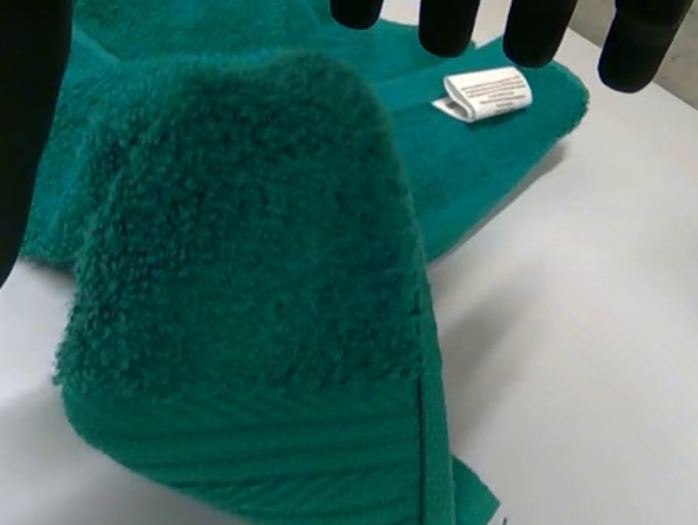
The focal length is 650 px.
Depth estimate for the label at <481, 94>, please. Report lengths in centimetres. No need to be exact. 30 centimetres
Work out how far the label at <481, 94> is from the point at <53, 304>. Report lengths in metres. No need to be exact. 0.21 metres
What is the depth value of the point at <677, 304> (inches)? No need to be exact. 12 inches
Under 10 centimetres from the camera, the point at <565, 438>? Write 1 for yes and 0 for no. 0
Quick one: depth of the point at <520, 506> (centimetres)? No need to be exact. 18 centimetres
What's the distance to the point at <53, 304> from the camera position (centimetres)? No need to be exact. 17 centimetres
